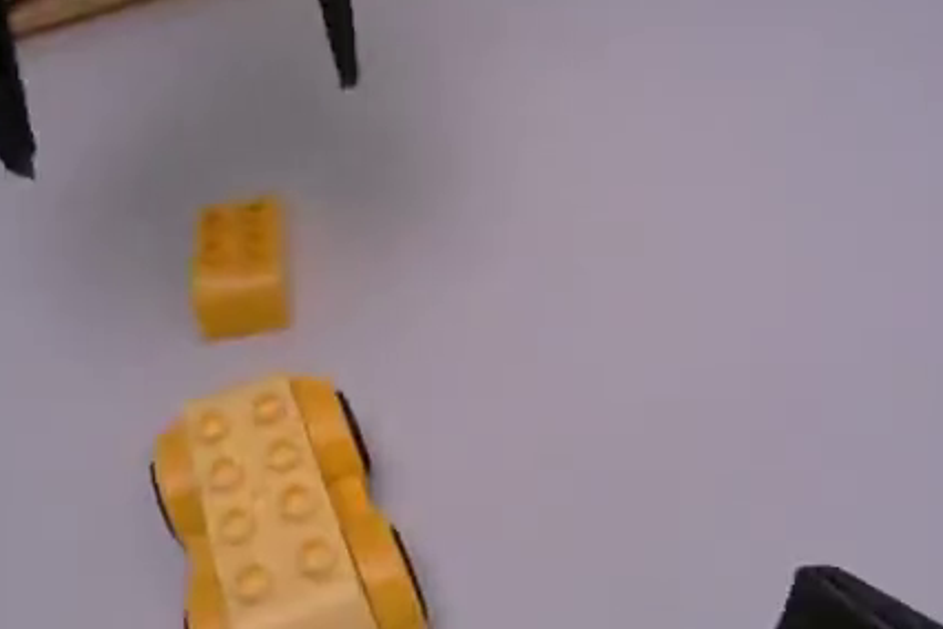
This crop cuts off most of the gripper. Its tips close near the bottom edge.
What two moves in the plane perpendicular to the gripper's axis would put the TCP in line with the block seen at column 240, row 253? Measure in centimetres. left by 4.6 centimetres, down by 4.7 centimetres
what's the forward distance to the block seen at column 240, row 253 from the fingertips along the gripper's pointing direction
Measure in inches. about 8.5 inches
